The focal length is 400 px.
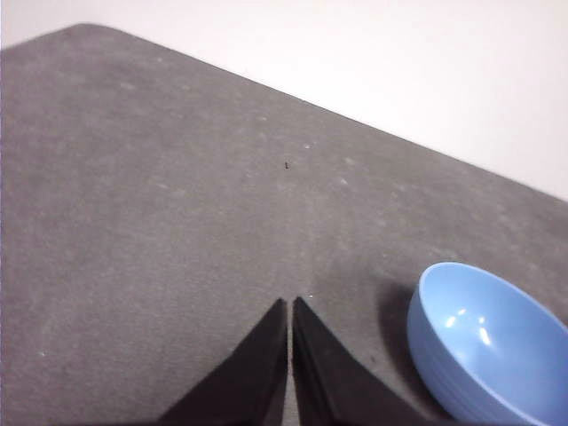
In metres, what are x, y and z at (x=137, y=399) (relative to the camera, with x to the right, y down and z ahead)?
(-0.077, 0.093, 0.203)

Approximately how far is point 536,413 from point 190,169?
0.340 metres

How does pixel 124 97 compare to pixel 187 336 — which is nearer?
pixel 187 336

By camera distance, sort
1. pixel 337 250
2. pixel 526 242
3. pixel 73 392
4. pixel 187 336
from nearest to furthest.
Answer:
pixel 73 392 → pixel 187 336 → pixel 337 250 → pixel 526 242

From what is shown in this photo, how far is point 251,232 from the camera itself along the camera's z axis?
1.142ft

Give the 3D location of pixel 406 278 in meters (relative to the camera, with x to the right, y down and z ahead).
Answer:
(0.109, 0.061, 0.383)

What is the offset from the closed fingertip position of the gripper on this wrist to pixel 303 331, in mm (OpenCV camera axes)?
(2, -1, -25)

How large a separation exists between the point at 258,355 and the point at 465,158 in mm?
779

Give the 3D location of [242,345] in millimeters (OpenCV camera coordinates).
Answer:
(-11, 30, 92)

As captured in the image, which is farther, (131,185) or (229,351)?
(131,185)

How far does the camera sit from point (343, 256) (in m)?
0.370

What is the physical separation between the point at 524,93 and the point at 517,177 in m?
0.171

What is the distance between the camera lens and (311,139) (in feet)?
1.892

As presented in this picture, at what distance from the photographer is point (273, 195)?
1.353ft

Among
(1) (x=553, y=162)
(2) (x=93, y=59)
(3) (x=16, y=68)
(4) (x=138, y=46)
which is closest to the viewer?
(3) (x=16, y=68)

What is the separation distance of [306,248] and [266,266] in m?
0.053

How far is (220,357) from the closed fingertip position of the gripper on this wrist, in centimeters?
13.6

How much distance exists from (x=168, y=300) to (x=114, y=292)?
3.2 cm

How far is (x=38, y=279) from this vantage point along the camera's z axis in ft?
0.774

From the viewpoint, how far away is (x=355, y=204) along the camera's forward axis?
465 millimetres

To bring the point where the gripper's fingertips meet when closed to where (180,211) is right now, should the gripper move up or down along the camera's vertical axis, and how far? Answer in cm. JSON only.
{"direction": "up", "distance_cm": 3.1}

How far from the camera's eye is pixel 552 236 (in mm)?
627

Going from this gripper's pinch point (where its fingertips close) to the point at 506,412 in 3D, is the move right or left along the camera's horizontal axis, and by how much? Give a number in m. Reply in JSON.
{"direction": "right", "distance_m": 0.115}

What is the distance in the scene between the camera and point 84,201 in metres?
0.303

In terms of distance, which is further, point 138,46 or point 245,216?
point 138,46

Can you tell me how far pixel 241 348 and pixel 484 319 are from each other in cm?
29.9

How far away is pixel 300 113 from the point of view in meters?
0.652
